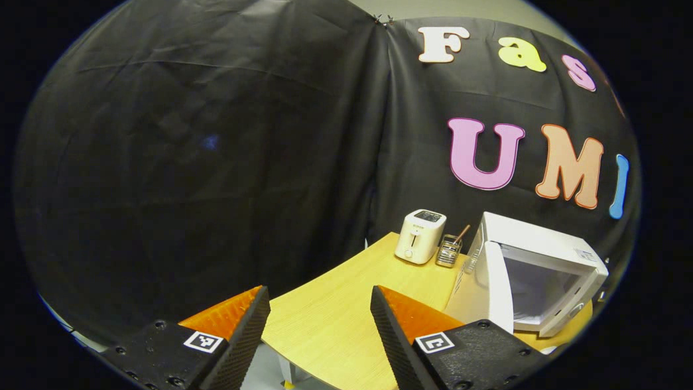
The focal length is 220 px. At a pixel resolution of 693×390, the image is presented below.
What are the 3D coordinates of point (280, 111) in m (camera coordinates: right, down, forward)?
(-0.178, -0.264, 0.525)

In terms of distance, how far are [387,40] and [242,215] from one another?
3.871ft

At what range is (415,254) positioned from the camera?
0.626m

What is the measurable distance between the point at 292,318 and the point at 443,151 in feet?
2.726

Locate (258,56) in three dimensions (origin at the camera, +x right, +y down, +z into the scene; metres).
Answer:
(-0.227, -0.439, 0.427)

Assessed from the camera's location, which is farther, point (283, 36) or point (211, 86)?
point (283, 36)

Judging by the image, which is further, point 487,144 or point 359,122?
point 359,122

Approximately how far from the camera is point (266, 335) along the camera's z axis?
0.919 feet

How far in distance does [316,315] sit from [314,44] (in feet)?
2.916

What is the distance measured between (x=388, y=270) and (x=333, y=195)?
382mm

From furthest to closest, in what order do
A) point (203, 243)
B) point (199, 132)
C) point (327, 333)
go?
point (203, 243) > point (199, 132) > point (327, 333)

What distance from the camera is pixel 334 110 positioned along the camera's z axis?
0.673 m

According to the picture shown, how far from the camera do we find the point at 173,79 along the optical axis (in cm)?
28.5

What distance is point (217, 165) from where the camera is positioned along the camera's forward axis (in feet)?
1.399

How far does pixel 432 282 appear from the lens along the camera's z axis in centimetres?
54.0

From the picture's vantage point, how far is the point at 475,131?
68.8 centimetres

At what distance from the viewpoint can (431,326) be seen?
3.30 inches

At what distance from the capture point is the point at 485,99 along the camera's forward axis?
0.621 metres

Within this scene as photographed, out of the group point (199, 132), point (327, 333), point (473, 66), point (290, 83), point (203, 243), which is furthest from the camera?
point (473, 66)

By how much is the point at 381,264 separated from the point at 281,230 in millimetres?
329

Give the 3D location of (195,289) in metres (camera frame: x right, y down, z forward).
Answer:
(-0.399, 0.296, 0.412)

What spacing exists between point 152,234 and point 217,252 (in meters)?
0.183
